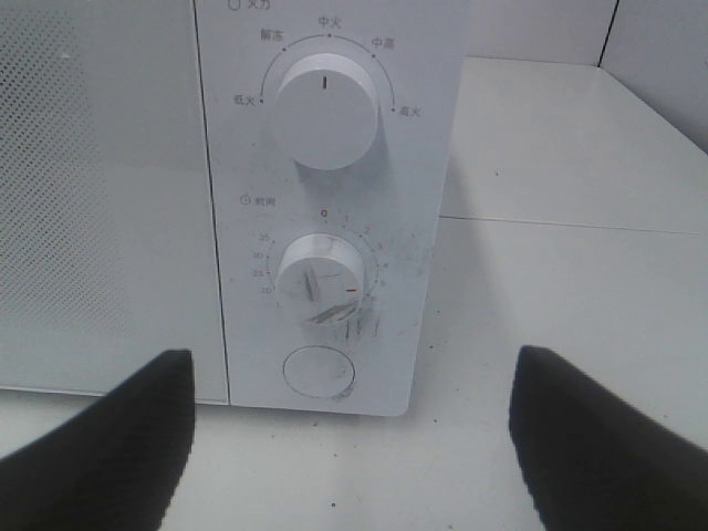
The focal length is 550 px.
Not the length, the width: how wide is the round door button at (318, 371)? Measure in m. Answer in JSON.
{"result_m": 0.035}

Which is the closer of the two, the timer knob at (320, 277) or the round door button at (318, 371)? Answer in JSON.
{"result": "timer knob"}

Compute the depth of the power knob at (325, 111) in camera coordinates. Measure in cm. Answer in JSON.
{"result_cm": 18.8}

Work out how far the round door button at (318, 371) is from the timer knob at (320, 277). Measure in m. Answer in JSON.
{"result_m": 0.072}

